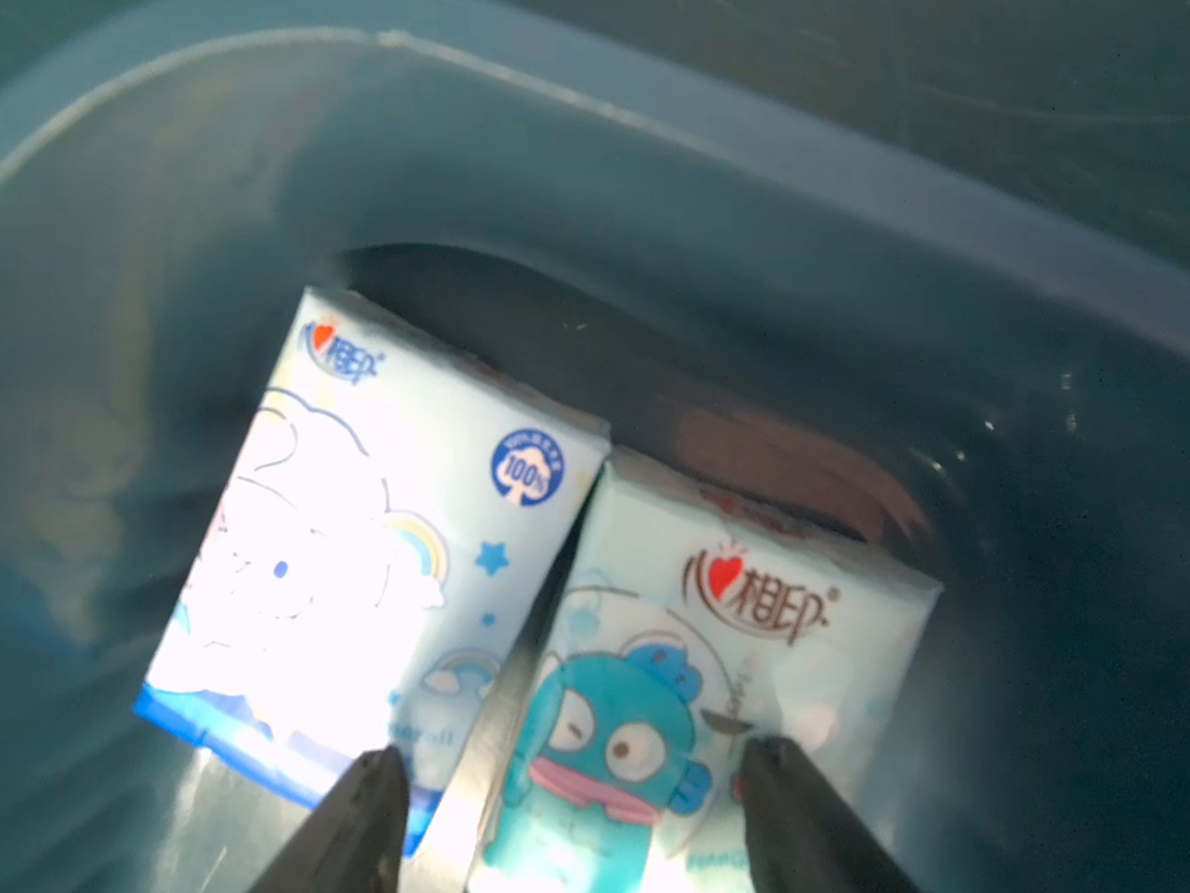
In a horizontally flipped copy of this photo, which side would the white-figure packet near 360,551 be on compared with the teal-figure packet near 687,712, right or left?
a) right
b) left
a
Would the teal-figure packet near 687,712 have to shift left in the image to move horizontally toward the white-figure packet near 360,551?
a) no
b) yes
b
